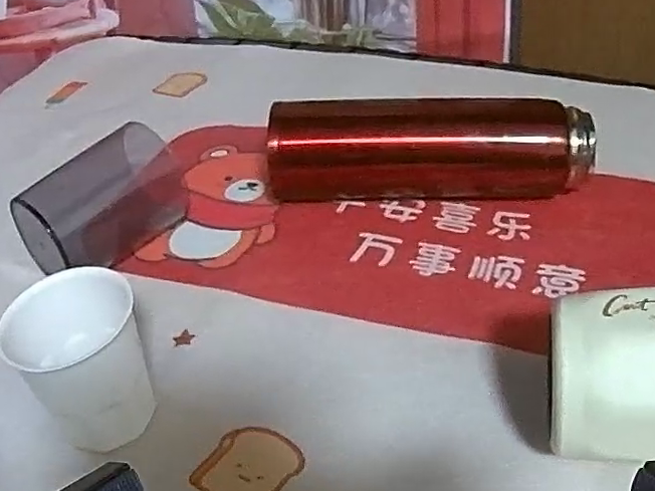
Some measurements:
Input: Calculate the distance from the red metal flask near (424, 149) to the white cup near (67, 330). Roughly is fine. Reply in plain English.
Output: Measured point to point, the red metal flask near (424, 149) and the white cup near (67, 330) are 23 centimeters apart.
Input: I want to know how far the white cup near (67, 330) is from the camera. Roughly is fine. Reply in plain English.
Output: The distance from the camera to the white cup near (67, 330) is 34 centimeters.
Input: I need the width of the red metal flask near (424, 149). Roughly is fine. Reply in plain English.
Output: A gripper closing on the red metal flask near (424, 149) needs an opening of about 6 centimeters.
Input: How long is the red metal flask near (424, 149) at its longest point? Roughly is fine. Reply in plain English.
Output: The length of the red metal flask near (424, 149) is about 20 centimeters.
